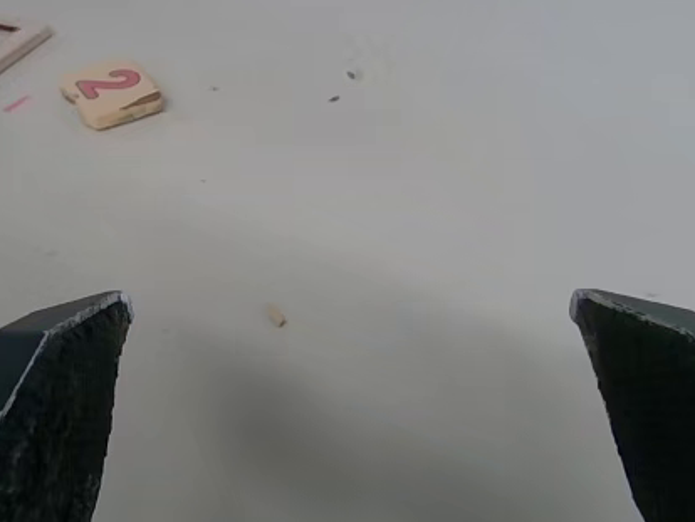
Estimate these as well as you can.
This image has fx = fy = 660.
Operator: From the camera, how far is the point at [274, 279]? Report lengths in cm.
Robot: 16.6
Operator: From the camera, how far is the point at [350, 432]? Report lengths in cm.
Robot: 13.3
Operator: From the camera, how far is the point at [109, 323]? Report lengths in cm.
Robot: 9.1
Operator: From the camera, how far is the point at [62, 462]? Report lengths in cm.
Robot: 7.1
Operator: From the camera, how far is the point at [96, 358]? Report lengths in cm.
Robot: 8.4
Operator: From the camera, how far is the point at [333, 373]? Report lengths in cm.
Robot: 14.5
